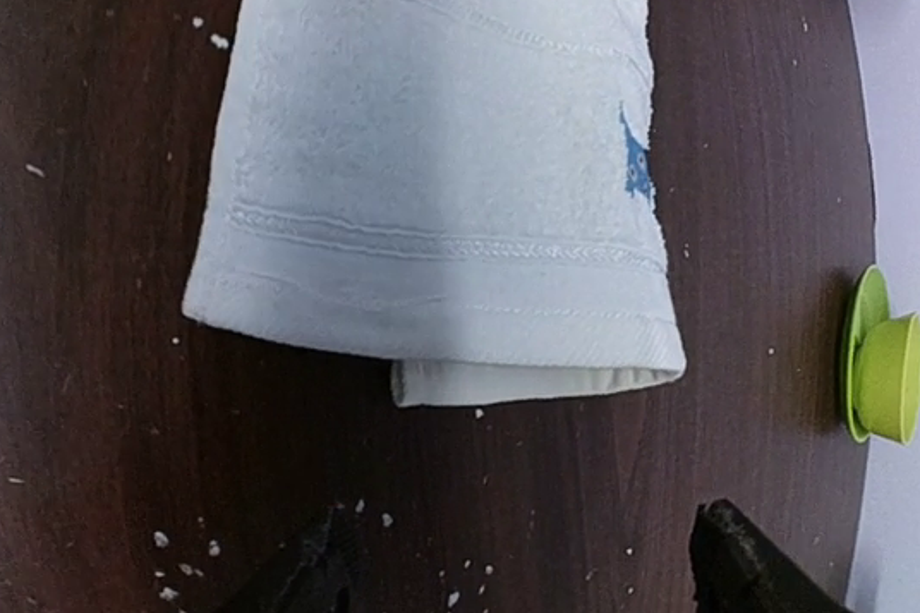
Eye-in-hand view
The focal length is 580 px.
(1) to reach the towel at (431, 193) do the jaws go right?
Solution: no
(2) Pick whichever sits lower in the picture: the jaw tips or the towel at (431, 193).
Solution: The jaw tips.
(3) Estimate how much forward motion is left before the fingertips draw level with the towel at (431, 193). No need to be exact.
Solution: Roughly 3in.
